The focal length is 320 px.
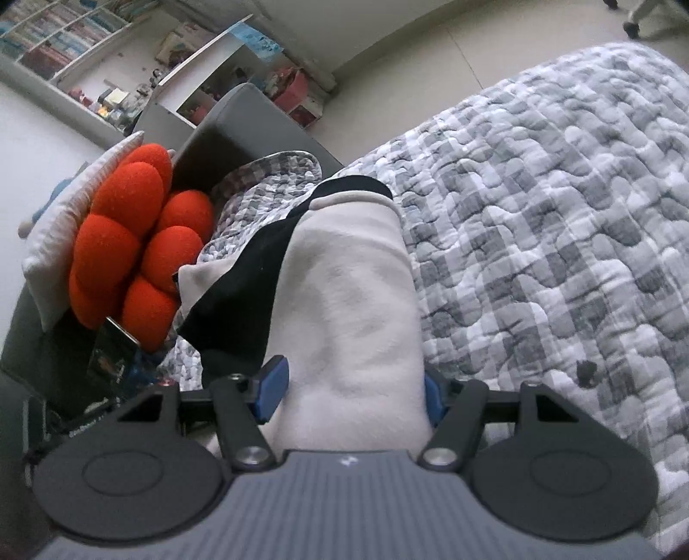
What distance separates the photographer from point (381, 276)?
142 mm

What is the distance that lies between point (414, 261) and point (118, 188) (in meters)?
0.472

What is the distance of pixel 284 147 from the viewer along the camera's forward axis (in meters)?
0.592

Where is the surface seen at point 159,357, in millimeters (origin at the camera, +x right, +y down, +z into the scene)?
(-326, 127, 483)

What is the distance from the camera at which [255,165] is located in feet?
1.764

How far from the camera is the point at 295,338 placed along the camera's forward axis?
152 millimetres

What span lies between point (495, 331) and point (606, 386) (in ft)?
0.200

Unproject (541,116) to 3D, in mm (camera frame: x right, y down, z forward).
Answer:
(132, -114, 164)

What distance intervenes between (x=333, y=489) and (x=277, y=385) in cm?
6.9

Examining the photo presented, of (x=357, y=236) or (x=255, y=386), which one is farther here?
(x=357, y=236)

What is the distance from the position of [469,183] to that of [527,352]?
0.375 ft

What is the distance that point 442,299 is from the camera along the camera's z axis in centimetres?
16.9

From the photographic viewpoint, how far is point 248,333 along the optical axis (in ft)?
0.696

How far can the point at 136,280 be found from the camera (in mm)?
472

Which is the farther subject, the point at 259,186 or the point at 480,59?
the point at 480,59

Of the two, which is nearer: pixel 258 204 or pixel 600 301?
pixel 600 301

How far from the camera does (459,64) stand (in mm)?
1004

